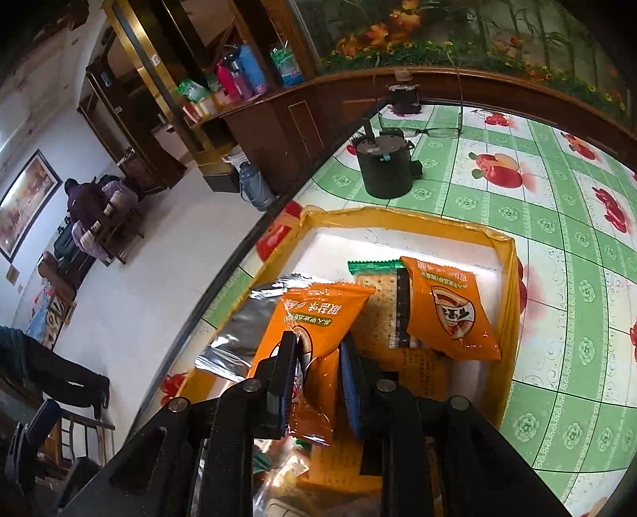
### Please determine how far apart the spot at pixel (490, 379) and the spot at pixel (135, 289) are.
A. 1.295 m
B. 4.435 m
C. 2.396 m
C

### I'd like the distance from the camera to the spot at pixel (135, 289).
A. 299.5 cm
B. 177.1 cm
B

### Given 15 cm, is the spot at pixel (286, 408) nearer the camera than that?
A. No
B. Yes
B

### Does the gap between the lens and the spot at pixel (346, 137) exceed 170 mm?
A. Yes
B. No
A

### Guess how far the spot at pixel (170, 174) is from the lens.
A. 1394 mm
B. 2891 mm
B

